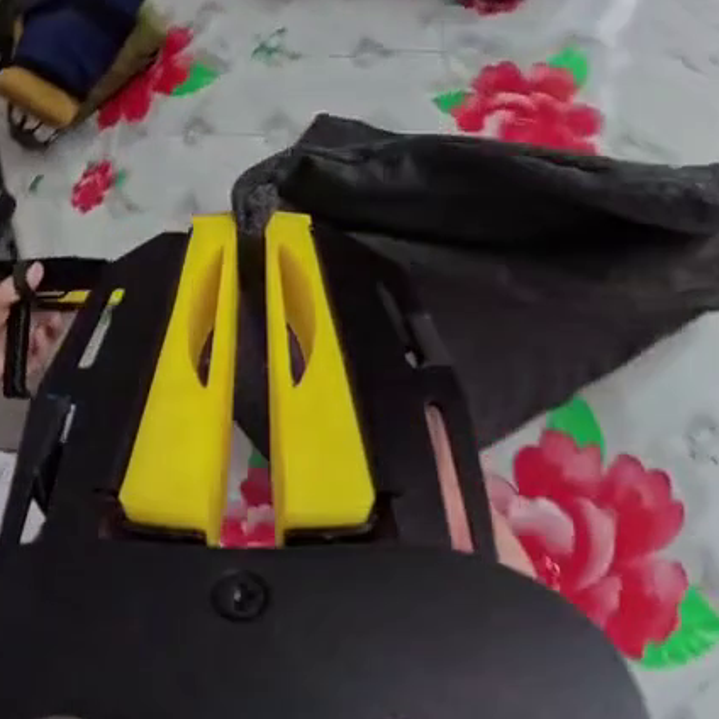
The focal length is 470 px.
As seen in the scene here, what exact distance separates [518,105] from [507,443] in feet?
1.143

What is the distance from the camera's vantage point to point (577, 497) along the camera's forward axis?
15.73 inches

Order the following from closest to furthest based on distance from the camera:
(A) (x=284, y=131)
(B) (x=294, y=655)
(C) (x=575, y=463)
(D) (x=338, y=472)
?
(B) (x=294, y=655)
(D) (x=338, y=472)
(C) (x=575, y=463)
(A) (x=284, y=131)

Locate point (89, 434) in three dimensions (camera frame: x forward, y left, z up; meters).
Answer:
(0.065, 0.040, -0.013)

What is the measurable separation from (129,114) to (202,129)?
175 millimetres

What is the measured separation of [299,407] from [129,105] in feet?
2.571

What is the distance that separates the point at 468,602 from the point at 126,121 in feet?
2.618

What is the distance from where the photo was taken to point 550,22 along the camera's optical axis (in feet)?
1.568

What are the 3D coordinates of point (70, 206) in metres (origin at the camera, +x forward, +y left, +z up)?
(0.625, 0.453, 0.229)

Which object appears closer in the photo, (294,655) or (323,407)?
(294,655)

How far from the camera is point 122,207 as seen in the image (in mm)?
593

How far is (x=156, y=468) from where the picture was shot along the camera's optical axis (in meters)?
0.065

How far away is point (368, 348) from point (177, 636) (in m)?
0.055

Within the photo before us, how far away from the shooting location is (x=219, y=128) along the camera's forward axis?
57.5 centimetres

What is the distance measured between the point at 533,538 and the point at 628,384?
0.149 metres

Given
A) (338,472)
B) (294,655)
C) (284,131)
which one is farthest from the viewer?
(284,131)

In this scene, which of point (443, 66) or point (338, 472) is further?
point (443, 66)

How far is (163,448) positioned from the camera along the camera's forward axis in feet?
0.222

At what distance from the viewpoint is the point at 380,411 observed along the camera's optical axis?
0.258 ft

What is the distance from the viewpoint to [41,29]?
1.738ft

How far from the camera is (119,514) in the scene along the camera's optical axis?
0.063 metres

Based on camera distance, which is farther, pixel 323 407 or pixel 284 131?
pixel 284 131

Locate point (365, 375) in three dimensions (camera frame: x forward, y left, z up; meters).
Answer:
(0.083, -0.001, -0.003)
